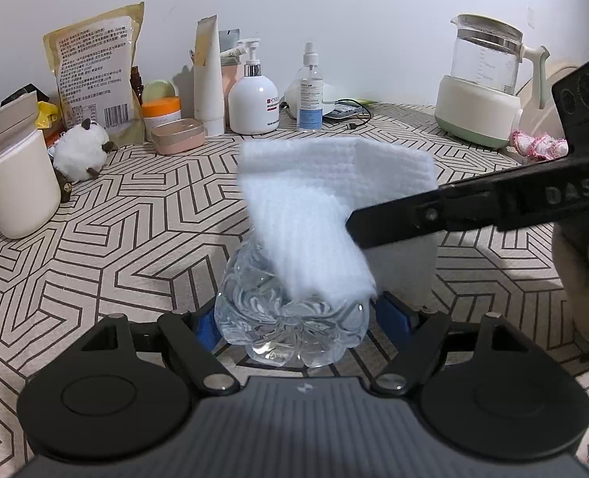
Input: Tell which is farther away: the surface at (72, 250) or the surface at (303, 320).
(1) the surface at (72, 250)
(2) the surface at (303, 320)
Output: (1)
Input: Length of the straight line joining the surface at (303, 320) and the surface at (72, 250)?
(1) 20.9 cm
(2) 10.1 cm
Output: (1)
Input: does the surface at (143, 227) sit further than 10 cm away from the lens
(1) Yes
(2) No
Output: (1)
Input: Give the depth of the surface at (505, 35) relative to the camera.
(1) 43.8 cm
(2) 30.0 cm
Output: (2)
